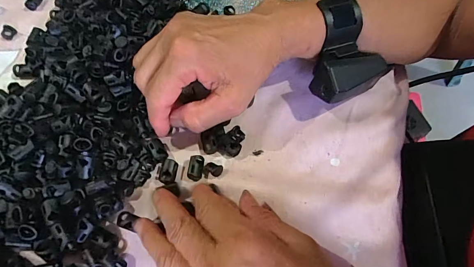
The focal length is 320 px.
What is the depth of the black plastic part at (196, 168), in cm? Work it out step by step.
Edges: (198, 155), (193, 181)
Real size ≈ 2.3 cm
Apparent size = √((198 - 193)² + (181 - 155)²) = 26 px
Depth = focal length × real size / apparent size = 320 × 2.3 / 26 = 28.3 cm
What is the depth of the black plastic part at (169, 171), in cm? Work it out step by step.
Edges: (171, 159), (165, 184)
Real size ≈ 2.2 cm
Apparent size = √((171 - 165)² + (184 - 159)²) = 26 px
Depth = focal length × real size / apparent size = 320 × 2.2 / 26 = 27.1 cm
